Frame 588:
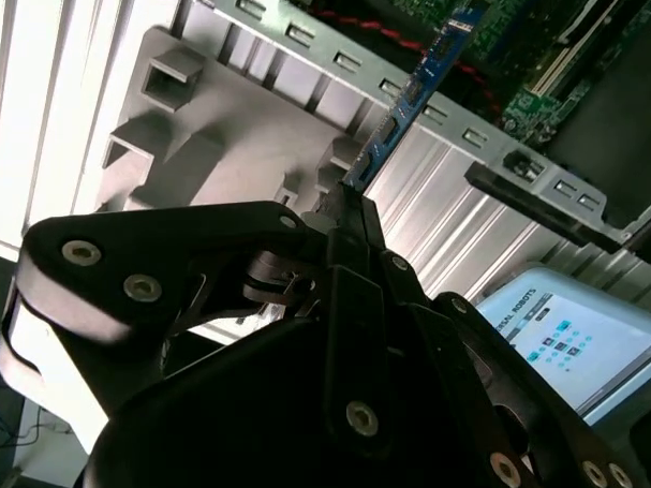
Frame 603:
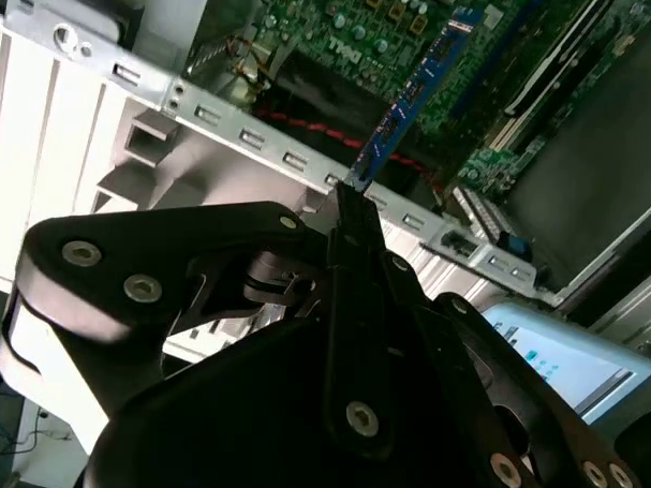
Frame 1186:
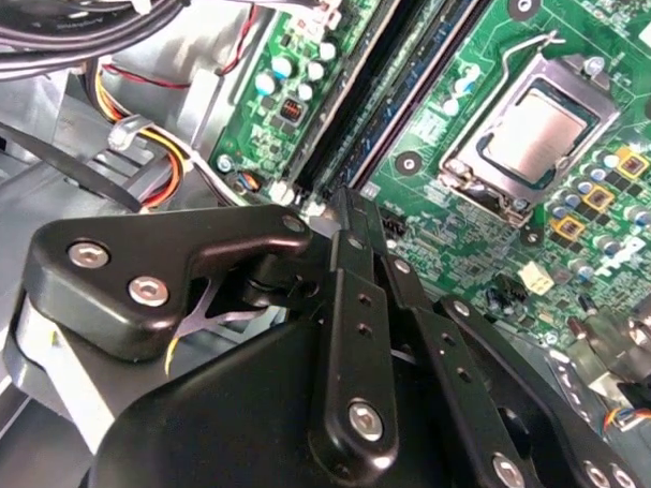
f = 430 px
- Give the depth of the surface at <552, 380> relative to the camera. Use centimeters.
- 24 cm.
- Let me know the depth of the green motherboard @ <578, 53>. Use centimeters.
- 17 cm.
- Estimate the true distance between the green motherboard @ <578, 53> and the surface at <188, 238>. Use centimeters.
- 17 cm.
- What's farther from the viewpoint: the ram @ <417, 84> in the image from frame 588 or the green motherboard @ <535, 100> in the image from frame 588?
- The green motherboard.
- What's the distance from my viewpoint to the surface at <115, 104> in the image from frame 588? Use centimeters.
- 35 cm.
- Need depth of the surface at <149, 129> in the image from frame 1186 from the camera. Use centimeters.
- 17 cm.
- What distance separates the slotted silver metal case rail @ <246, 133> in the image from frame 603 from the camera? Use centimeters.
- 19 cm.
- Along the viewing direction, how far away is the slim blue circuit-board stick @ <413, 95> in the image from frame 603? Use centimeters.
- 16 cm.
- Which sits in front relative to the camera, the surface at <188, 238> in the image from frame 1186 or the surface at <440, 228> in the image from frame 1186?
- The surface at <188, 238> in the image from frame 1186.
